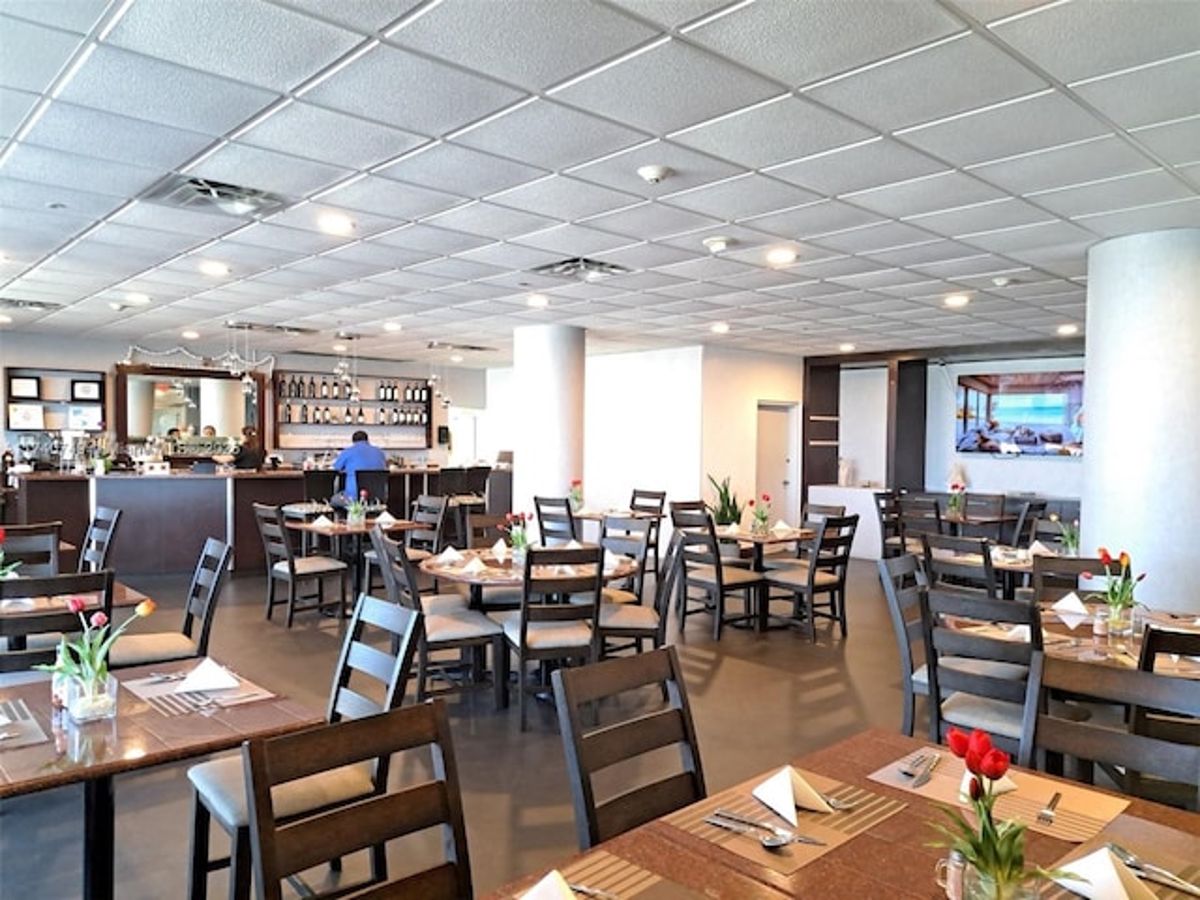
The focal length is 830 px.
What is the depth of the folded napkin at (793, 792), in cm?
181.0
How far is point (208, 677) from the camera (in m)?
2.695
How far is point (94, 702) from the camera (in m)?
2.398
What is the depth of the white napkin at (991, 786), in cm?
191.0
